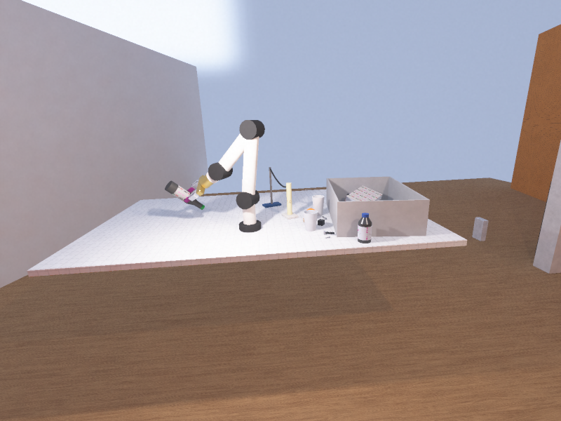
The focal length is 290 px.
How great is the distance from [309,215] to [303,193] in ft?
2.799

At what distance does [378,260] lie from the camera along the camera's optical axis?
276.5 centimetres

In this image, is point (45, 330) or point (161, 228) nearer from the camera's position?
point (161, 228)

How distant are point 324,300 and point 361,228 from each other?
1.105 meters

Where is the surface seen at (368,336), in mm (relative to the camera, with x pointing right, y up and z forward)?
(546, -781, 1794)

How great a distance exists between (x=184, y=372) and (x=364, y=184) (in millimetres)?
1525

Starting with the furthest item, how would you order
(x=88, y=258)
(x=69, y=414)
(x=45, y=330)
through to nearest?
(x=45, y=330) > (x=69, y=414) > (x=88, y=258)

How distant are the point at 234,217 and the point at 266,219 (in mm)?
195

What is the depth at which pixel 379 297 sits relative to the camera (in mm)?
2190

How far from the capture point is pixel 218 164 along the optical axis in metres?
1.407

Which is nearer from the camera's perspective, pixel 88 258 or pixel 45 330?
pixel 88 258

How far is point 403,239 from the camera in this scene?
128.6cm

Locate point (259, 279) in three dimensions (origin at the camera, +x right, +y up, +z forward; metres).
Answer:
(-0.180, -0.601, 2.518)

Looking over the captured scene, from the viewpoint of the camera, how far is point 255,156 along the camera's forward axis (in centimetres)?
136.8

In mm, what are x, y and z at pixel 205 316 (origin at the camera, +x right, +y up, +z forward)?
(-532, -751, 2059)

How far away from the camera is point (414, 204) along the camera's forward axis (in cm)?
127.7

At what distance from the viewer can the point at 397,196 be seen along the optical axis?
168.0cm

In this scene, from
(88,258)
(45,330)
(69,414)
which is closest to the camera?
(88,258)

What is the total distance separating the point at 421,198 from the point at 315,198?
54.2cm

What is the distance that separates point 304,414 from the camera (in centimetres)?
132.9

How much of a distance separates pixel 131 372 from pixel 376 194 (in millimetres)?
1705

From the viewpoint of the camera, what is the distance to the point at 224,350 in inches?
68.20
